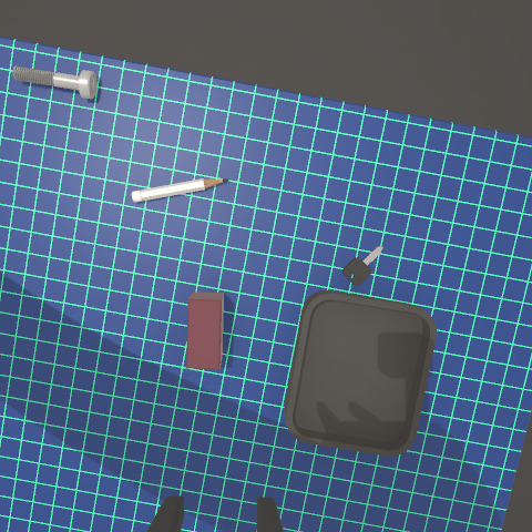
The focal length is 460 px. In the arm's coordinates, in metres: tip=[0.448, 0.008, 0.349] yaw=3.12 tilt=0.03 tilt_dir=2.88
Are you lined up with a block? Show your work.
Block: at (205, 330)
Spot straight below the gripper: (237, 303)
Offset right in the picture ≈ -0.027 m
Offset up in the picture ≈ -0.016 m
Picture right, in the arm's axes = (cos(yaw), sin(yaw)) = (cos(3.12), sin(3.12)) = (-1.000, 0.022)
Picture up, in the arm's axes = (-sin(yaw), cos(yaw)) = (-0.022, -1.000)
Move = offset right × picture right + offset up × picture up = -0.027 × (-1.000, 0.022) + (-0.016) × (-0.022, -1.000) = (0.027, 0.015) m
Target = tip + move = (0.448, 0.008) + (0.027, 0.015) = (0.475, 0.023) m
Distance to move = √(0.027² + 0.015²) = 0.031 m
Lined up (within 0.02 m)? 0.031 ≥ 0.02, so no
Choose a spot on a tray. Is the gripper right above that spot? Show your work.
Tray: at (359, 372)
Spot straight below the gripper: (237, 303)
Offset right in the picture ≈ 0.112 m
Offset up in the picture ≈ -0.066 m
Picture right, in the arm's axes = (cos(yaw), sin(yaw)) = (cos(3.12), sin(3.12)) = (-1.000, 0.022)
Picture up, in the arm's axes = (-sin(yaw), cos(yaw)) = (-0.022, -1.000)
Move = offset right × picture right + offset up × picture up = 0.112 × (-1.000, 0.022) + (-0.066) × (-0.022, -1.000) = (-0.111, 0.068) m
Target = tip + move = (0.448, 0.008) + (-0.111, 0.068) = (0.337, 0.076) m
Distance to move = √((-0.111)² + 0.068²) = 0.130 m
Lined up (within 0.02 m)? 0.130 ≥ 0.02, so no
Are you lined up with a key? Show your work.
Key: at (360, 267)
Spot straight below the gripper: (237, 303)
Offset right in the picture ≈ 0.112 m
Offset up in the picture ≈ 0.032 m
Picture right, in the arm's axes = (cos(yaw), sin(yaw)) = (cos(3.12), sin(3.12)) = (-1.000, 0.022)
Picture up, in the arm's axes = (-sin(yaw), cos(yaw)) = (-0.022, -1.000)
Move = offset right × picture right + offset up × picture up = 0.112 × (-1.000, 0.022) + 0.032 × (-0.022, -1.000) = (-0.113, -0.030) m
Target = tip + move = (0.448, 0.008) + (-0.113, -0.030) = (0.335, -0.022) m
Distance to move = √((-0.113)² + (-0.030)²) = 0.117 m
Lined up (within 0.02 m)? 0.117 ≥ 0.02, so no
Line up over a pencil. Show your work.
Pencil: at (175, 188)
Spot straight below the gripper: (237, 303)
Offset right in the picture ≈ -0.054 m
Offset up in the picture ≈ 0.105 m
Picture right, in the arm's axes = (cos(yaw), sin(yaw)) = (cos(3.12), sin(3.12)) = (-1.000, 0.022)
Picture up, in the arm's axes = (-sin(yaw), cos(yaw)) = (-0.022, -1.000)
Move = offset right × picture right + offset up × picture up = -0.054 × (-1.000, 0.022) + 0.105 × (-0.022, -1.000) = (0.052, -0.106) m
Target = tip + move = (0.448, 0.008) + (0.052, -0.106) = (0.500, -0.098) m
Distance to move = √(0.052² + (-0.106)²) = 0.118 m
Lined up before moving (within 0.02 m)? 0.118 ≥ 0.02, so no
